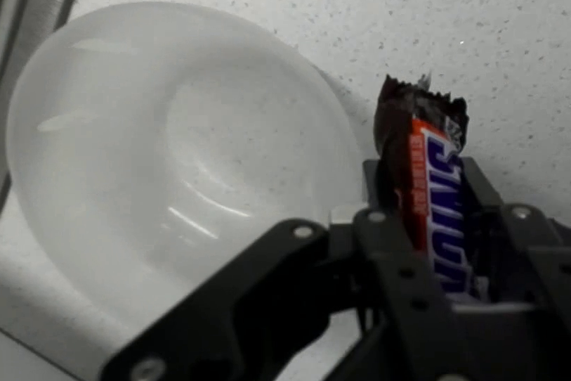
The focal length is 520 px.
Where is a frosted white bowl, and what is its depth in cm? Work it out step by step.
Location: (83, 172)
Endpoints: (25, 224), (303, 58)
Apparent size = √((303 − 25)² + (224 − 58)²) = 324 px
True size ≈ 19.8 cm
Distance from the camera = focal length × true size ÷ apparent size = 520 × 19.8 ÷ 324 = 31.8 cm
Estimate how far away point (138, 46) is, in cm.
30.0
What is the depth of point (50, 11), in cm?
33.9
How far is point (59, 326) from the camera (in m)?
0.448
